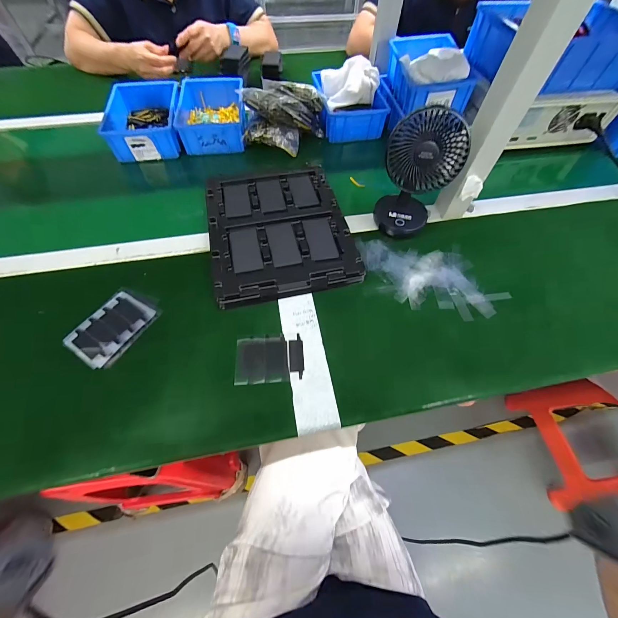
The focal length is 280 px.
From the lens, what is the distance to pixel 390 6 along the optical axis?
615mm

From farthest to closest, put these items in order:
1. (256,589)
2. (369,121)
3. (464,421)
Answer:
(464,421) → (369,121) → (256,589)

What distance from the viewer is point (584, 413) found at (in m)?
1.173

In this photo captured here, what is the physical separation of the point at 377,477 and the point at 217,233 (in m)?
1.003

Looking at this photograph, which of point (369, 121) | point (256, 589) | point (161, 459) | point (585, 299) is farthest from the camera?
point (369, 121)

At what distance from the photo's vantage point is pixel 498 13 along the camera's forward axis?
56.6cm

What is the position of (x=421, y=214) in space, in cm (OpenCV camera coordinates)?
(19.6, -16.4, 49.3)

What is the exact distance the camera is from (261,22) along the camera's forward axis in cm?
87.5

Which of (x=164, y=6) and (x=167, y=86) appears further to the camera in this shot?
(x=164, y=6)

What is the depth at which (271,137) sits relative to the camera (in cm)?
59.0

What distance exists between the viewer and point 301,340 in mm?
388

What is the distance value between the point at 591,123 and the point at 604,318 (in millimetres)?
502

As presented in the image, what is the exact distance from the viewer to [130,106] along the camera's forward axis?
0.659 m

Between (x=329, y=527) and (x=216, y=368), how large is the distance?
286 millimetres

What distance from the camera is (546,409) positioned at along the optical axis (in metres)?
0.982

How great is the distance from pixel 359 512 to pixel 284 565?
132mm

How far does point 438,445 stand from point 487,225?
841 mm

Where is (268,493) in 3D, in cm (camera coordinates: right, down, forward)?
(-5.9, 27.0, 41.6)

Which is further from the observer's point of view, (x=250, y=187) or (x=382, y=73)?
(x=382, y=73)

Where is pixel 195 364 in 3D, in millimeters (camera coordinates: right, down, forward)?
(-147, 71, 368)

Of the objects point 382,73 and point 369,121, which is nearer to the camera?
point 369,121

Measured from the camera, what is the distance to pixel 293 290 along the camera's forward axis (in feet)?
1.369

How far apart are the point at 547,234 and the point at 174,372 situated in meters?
0.635
